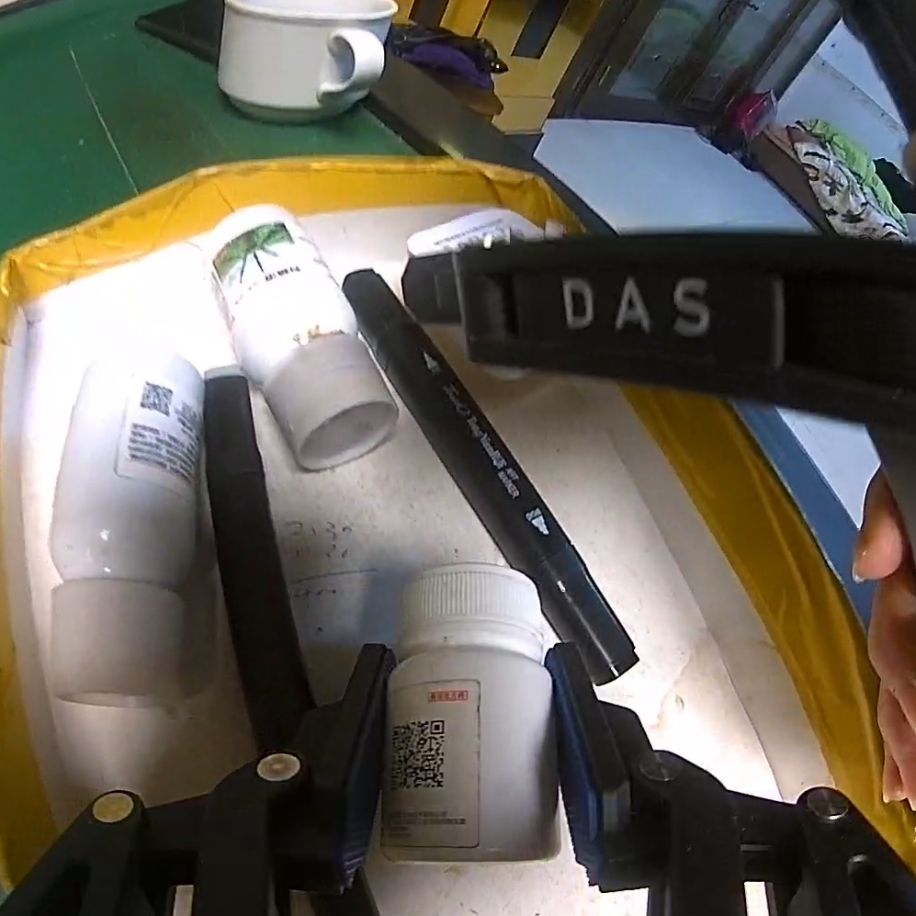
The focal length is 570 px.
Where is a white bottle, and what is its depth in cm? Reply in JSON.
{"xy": [472, 728], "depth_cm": 9.2}
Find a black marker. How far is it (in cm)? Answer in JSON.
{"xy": [457, 429], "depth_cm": 16.1}
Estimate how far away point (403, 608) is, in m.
0.112
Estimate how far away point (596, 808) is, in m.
0.072
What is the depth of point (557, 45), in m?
1.148
